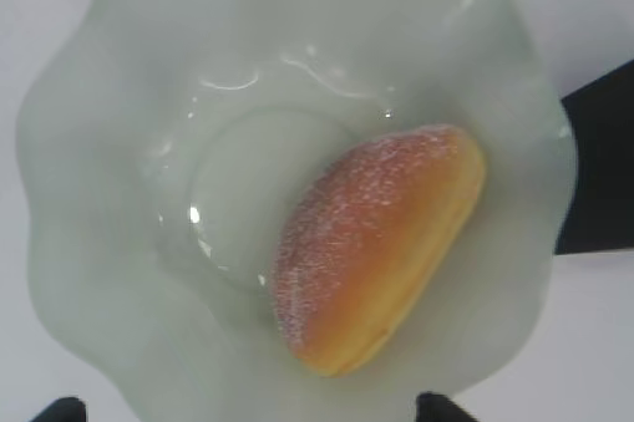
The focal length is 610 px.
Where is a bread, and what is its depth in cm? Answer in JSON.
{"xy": [366, 239], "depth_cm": 23.0}
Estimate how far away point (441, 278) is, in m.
0.27
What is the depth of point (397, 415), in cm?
25.8
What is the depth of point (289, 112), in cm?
29.0
